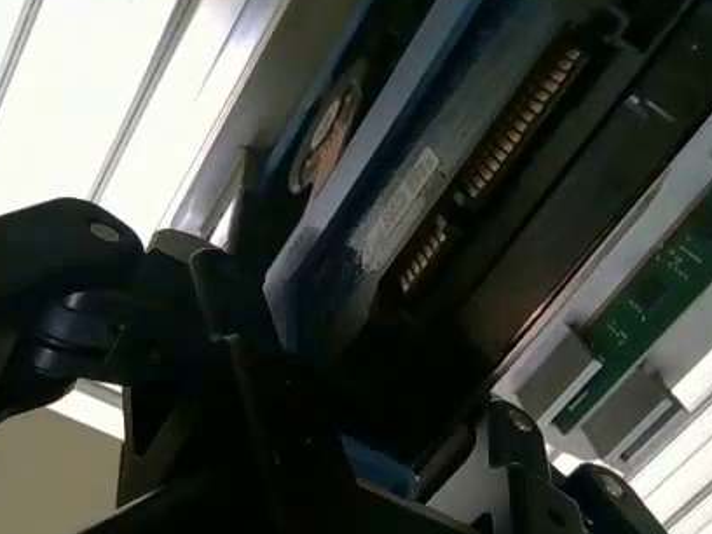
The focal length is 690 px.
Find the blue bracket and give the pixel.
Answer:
(349, 189)

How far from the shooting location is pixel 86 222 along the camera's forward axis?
104 millimetres

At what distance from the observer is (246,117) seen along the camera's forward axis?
0.222 metres

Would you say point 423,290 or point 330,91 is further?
point 330,91

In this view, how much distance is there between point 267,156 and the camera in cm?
22.5

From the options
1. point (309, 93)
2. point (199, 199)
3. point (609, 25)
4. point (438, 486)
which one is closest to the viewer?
point (609, 25)

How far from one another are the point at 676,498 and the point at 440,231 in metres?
0.279

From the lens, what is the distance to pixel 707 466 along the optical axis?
1.033 feet

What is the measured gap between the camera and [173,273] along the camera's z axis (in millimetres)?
113

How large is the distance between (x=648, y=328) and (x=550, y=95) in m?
0.168

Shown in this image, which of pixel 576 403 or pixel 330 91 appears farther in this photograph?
pixel 576 403

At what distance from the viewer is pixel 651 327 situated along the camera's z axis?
0.794ft

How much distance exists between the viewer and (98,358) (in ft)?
0.321

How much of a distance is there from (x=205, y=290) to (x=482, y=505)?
54mm

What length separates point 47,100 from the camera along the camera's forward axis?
8.71 inches

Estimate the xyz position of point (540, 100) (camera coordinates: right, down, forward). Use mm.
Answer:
(26, -23, 100)

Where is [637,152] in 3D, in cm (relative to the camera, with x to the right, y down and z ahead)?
(3.7, -1.5, 9.4)

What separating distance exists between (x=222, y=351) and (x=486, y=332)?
1.55 inches
